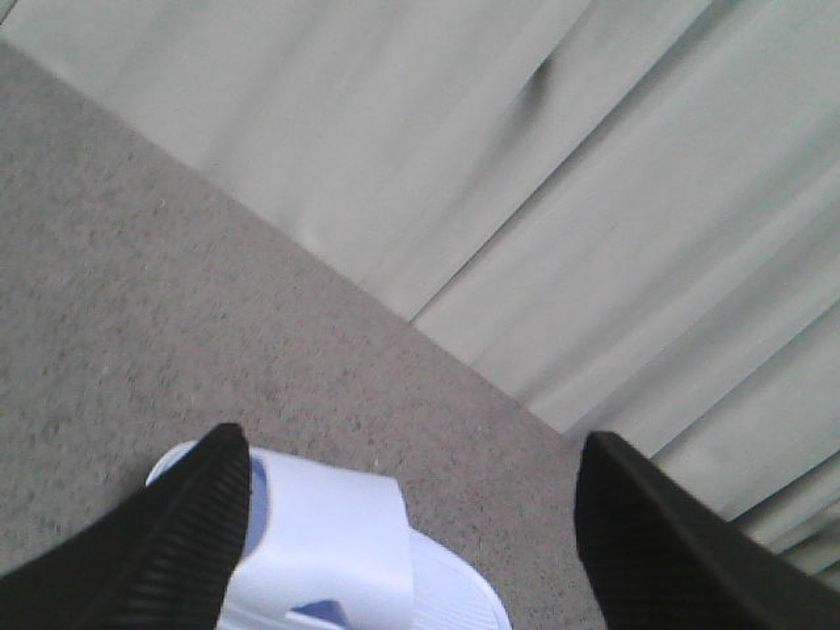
Operator: Which ways, and how much each, should the gripper shift so its fingertips land on the slipper @ (334, 557)? I need it in millimeters.
Robot: Should be 37 millimetres to the left, 142 millimetres down and 133 millimetres forward.
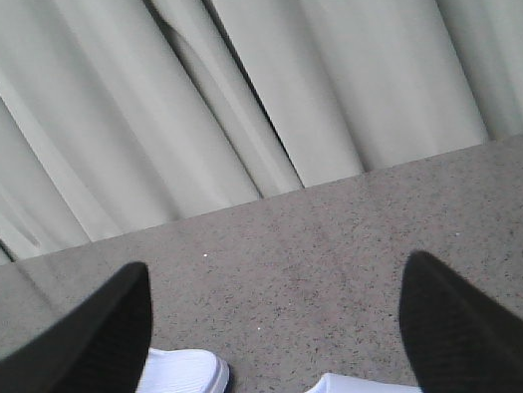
Operator: Which ways, and how much each, should the gripper shift so its fingertips land on the slipper @ (336, 391)? I need it in millimeters.
Robot: Should be 42 millimetres to the right, 191 millimetres down and 155 millimetres forward.
